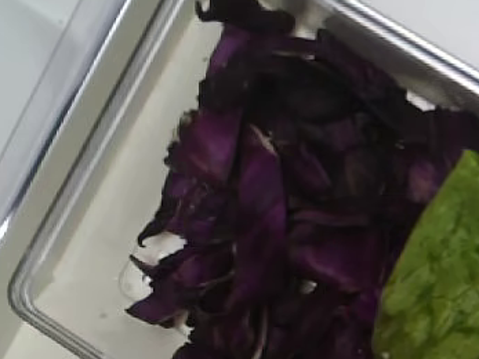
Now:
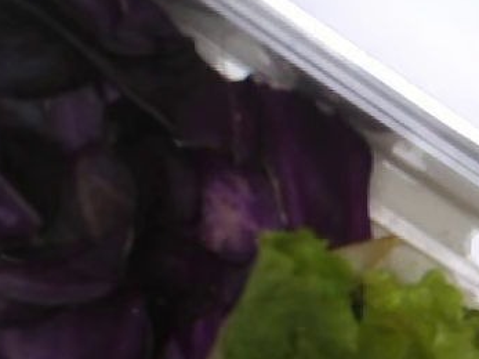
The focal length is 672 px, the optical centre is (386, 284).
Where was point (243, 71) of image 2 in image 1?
[433, 104]
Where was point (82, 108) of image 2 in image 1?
[346, 128]
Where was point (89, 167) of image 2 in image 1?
[351, 158]
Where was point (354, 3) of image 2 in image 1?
out of view
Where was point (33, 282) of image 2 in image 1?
[327, 215]
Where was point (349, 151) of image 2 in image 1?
out of view
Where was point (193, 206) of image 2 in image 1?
[405, 178]
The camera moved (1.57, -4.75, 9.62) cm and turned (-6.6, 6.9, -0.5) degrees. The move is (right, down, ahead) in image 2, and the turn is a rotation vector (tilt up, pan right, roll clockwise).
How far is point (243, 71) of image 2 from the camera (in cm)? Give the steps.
Match in image 1: (433, 104)
Lens distortion: small
Without the rotation = (433, 104) rotated by (6.6, -6.9, 0.5) degrees = (354, 18)
Disparity in x = 354 - 243 = 111 px
Pixels from centre = 354 - 386 = -32 px
Depth = (focal length × move right - pixels from centre × move ahead) / disparity = (672 × 1.57 - (-32) × 9.62) / 111 = (1055.04 - (-307.84)) / 111 = 1362.88 / 111 = 12.3 cm
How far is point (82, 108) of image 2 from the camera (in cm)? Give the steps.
Match in image 1: (346, 128)
Lens distortion: small
Without the rotation = (346, 128) rotated by (6.6, -6.9, 0.5) degrees = (263, 40)
Disparity in x = 263 - 82 = 181 px
Pixels from centre = 263 - 386 = -123 px
Depth = (focal length × move right - pixels from centre × move ahead) / disparity = (672 × 1.57 - (-123) × 9.62) / 181 = (1055.04 - (-1183.26)) / 181 = 2238.3 / 181 = 12.4 cm
